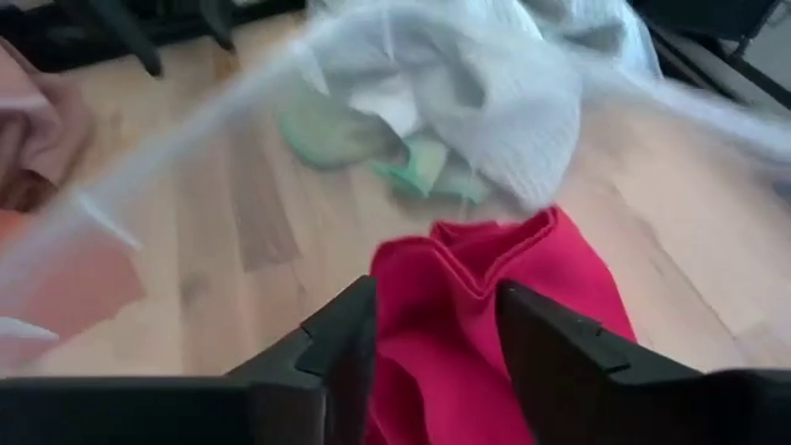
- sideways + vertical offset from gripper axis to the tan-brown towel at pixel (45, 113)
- left 28.0cm, up 3.1cm
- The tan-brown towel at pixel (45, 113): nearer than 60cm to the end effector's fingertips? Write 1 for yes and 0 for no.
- 1
